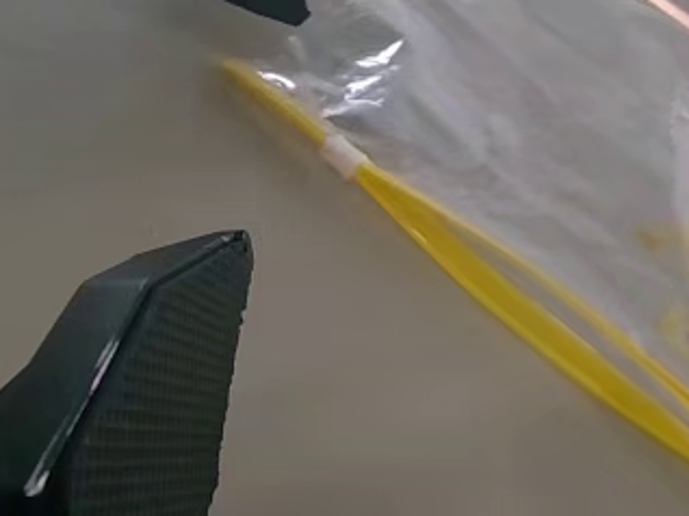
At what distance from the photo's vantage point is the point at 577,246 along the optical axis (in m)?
0.25

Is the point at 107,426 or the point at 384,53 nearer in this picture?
the point at 107,426

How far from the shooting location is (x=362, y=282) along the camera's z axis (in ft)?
0.72

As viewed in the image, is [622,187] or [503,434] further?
[622,187]

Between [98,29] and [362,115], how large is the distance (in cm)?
8.1

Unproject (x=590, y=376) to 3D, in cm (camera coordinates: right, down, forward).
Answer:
(6.4, 3.1, 22.0)

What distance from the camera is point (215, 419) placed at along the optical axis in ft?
0.31

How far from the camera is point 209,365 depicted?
91 millimetres

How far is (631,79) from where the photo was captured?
13.27 inches

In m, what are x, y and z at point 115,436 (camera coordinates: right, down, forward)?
(-0.017, 0.014, 0.070)

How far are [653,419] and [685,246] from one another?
0.08m

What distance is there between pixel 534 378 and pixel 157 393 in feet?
0.50

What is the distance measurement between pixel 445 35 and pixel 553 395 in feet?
0.51

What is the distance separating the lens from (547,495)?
19.2 centimetres

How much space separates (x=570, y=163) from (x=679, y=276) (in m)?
0.05

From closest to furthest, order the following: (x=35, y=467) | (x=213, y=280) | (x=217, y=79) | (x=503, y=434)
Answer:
(x=35, y=467)
(x=213, y=280)
(x=503, y=434)
(x=217, y=79)

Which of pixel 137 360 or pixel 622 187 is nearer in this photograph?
pixel 137 360

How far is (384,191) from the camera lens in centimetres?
24.5

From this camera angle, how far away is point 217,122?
0.24 meters

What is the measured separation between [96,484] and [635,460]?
0.17m

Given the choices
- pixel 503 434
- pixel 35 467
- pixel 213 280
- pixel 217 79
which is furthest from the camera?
pixel 217 79

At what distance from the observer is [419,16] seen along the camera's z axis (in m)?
0.32

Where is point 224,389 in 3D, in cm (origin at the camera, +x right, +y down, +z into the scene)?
(-1.3, 1.4, 9.7)
